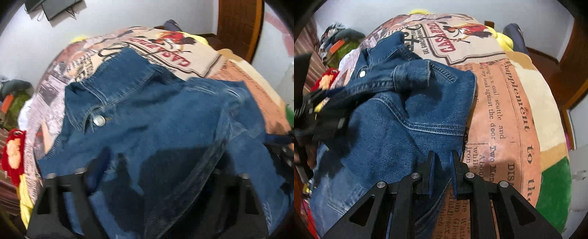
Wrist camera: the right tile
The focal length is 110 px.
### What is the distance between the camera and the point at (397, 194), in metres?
~0.055 metres

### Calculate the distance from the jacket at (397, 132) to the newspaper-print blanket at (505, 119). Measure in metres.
~0.139 metres

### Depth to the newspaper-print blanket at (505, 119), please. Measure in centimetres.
~13.8 centimetres

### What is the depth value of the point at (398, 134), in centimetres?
~11.8 centimetres

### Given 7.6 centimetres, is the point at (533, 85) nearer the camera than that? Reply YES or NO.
NO

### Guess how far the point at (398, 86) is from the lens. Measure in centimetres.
~13.6 centimetres

